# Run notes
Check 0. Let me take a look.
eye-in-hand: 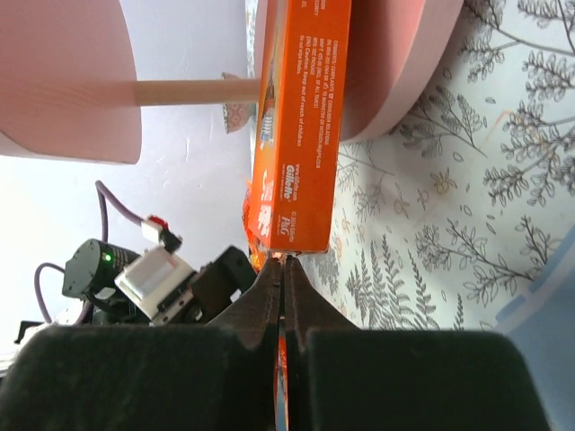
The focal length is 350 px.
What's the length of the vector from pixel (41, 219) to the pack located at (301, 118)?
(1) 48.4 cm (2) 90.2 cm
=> 2
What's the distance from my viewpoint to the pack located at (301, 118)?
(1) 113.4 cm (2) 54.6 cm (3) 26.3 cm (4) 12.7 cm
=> 4
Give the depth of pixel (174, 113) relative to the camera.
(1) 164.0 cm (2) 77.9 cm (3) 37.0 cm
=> 2
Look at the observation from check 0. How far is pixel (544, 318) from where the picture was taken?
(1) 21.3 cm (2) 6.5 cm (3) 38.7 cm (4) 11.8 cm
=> 4
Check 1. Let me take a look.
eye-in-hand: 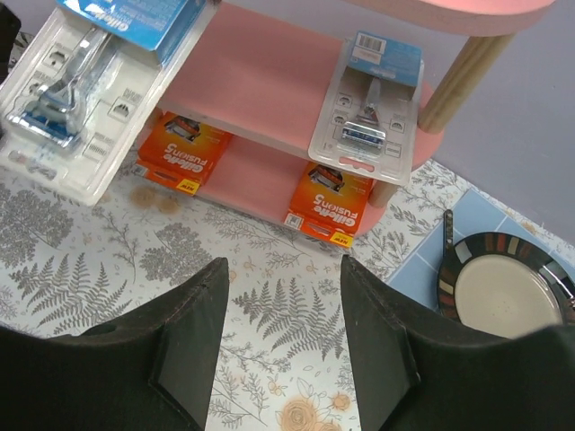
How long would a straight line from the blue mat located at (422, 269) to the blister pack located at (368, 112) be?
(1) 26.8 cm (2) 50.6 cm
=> 1
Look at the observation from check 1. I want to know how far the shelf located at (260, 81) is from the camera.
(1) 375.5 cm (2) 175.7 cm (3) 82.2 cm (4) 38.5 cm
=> 4
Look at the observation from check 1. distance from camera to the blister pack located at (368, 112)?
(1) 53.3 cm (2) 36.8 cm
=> 2
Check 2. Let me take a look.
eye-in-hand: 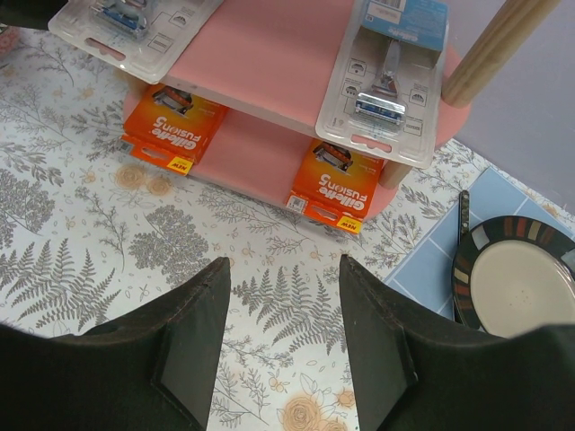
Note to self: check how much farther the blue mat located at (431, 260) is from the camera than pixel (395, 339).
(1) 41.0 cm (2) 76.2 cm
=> 1
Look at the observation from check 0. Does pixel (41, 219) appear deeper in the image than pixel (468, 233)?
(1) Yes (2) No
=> 1
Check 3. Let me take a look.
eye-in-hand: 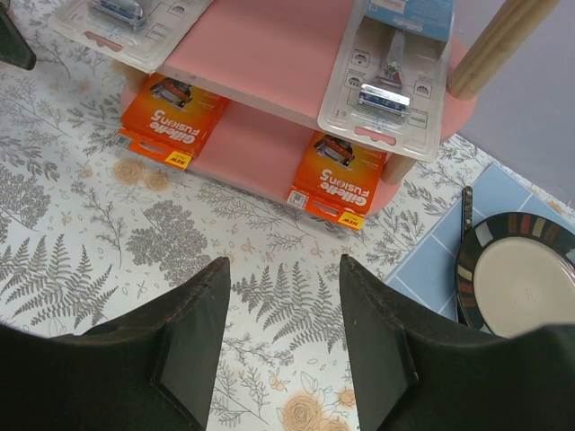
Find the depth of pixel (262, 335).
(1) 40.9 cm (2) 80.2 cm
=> 1
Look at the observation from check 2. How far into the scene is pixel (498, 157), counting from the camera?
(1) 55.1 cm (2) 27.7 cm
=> 1
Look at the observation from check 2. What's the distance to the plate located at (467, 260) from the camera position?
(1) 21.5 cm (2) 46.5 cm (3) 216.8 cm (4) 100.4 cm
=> 2
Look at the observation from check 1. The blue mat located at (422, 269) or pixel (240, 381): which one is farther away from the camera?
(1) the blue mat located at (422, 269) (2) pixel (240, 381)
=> 1
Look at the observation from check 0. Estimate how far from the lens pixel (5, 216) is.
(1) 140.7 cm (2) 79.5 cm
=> 2
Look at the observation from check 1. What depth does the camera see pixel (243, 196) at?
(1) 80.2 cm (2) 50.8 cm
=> 2
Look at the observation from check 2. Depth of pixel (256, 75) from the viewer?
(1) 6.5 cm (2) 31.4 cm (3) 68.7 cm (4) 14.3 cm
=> 2
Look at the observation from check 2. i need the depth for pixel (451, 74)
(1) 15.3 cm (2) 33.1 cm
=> 2
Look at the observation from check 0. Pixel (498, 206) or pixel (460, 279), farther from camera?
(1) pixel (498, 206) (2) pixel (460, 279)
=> 2
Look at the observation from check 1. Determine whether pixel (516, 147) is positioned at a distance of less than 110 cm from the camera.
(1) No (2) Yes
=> 2
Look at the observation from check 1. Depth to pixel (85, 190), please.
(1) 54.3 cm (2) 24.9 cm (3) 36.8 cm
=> 2
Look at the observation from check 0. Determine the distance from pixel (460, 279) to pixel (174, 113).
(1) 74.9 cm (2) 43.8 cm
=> 1
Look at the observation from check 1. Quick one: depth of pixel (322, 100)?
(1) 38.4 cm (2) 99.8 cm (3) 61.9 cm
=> 1
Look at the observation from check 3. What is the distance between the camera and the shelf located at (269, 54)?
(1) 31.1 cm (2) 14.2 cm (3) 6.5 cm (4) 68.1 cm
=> 1
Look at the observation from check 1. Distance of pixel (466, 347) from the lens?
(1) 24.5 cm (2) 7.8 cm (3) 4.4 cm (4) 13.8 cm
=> 3
